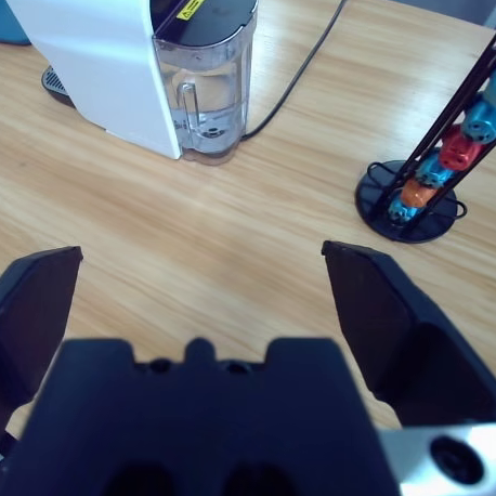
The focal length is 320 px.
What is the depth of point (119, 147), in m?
0.460
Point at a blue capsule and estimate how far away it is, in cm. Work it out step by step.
Position in the image: (431, 174)
Edges: (422, 161), (444, 183)
Size in the image = sqrt((444 - 422)^2 + (183 - 161)^2) = 31 px
True size: about 2.7 cm
Distance = focal length * true size / size in the image = 320 * 2.7 / 31 = 27.9 cm
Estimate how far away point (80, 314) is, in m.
0.380
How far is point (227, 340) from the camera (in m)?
0.352
